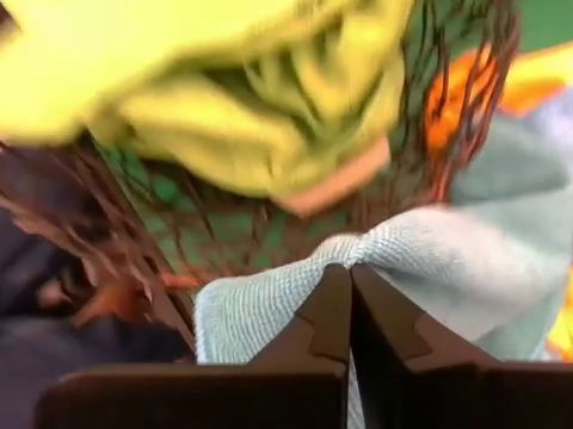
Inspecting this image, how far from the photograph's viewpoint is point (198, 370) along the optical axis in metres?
0.036

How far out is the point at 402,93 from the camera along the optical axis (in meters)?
0.224

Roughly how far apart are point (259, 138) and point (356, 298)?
0.466ft

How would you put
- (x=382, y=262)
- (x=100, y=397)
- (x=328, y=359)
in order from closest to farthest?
1. (x=100, y=397)
2. (x=328, y=359)
3. (x=382, y=262)

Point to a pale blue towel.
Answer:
(457, 297)

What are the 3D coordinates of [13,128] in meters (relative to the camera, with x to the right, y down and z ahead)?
(-0.126, -0.040, 0.186)

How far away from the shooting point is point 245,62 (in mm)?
202

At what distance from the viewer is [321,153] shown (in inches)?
8.93

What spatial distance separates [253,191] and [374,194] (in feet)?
0.261

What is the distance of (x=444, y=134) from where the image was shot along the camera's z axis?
0.236 metres

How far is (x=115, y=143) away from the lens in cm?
21.5

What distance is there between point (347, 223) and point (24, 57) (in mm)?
197

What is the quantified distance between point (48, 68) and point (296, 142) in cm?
12.5

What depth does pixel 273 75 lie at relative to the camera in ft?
0.705

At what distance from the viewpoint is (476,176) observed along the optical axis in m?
0.230

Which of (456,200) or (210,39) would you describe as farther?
(456,200)

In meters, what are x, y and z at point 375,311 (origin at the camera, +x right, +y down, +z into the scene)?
(0.017, 0.018, 0.072)

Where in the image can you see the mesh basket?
(457, 107)

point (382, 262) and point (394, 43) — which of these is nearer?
point (382, 262)
